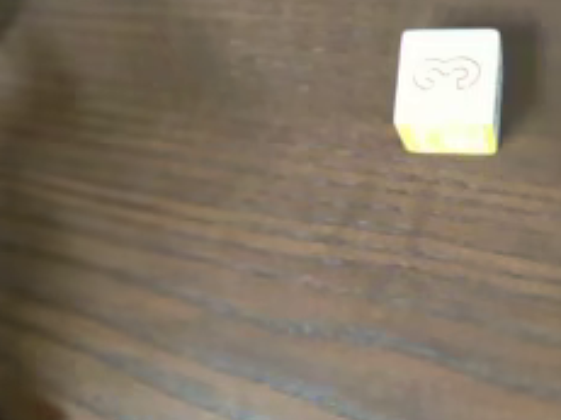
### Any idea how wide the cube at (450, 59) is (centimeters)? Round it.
3cm

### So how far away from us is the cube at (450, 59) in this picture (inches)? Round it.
9in

